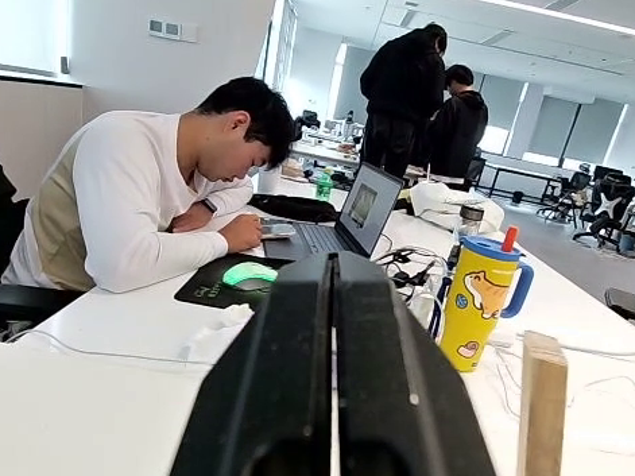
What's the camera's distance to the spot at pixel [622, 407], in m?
around 0.633m
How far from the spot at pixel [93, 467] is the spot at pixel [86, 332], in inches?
around 9.4in
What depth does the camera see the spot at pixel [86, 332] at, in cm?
around 57.4cm
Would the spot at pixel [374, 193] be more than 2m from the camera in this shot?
no
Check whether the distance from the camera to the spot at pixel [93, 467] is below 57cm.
yes
